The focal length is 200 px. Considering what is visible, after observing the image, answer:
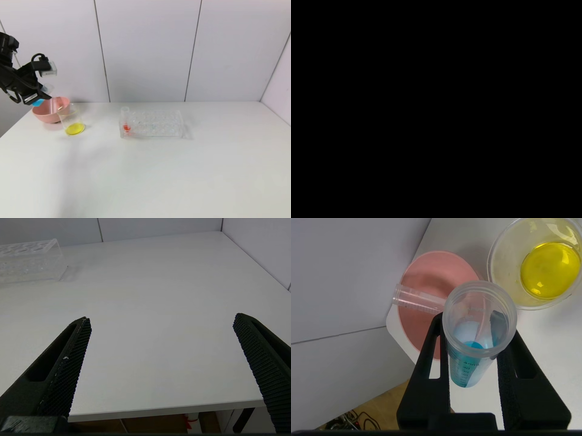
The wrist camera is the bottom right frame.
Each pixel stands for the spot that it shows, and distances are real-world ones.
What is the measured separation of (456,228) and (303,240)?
21.1cm

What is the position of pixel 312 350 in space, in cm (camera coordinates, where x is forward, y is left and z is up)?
(37.8, 22.6, -4.4)

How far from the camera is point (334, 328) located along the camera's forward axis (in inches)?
14.79

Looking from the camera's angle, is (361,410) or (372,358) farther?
(361,410)

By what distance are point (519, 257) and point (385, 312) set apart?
0.303 meters

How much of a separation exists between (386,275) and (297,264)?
0.139 meters

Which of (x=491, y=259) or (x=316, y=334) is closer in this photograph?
(x=491, y=259)

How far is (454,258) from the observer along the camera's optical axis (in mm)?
242

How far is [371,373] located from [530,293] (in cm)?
52.0

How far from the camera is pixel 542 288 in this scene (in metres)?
0.246

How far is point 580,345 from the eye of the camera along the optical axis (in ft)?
0.766

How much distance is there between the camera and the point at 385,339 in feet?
1.735

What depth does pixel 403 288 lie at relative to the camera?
28.5 cm

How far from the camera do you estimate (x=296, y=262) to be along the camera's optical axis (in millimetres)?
255

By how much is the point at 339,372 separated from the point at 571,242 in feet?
1.709

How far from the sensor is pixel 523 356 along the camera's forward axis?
86 mm

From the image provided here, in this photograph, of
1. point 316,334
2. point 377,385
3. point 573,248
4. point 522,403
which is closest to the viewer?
point 522,403

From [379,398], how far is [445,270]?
1960 mm

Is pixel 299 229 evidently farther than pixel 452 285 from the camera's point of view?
No

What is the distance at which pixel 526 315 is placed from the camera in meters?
0.271

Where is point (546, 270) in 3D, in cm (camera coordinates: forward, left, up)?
(23.9, -14.2, 7.3)

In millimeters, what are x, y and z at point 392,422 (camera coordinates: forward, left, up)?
(1936, 419, -932)

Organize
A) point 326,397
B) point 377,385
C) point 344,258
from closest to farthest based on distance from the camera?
point 344,258 → point 326,397 → point 377,385
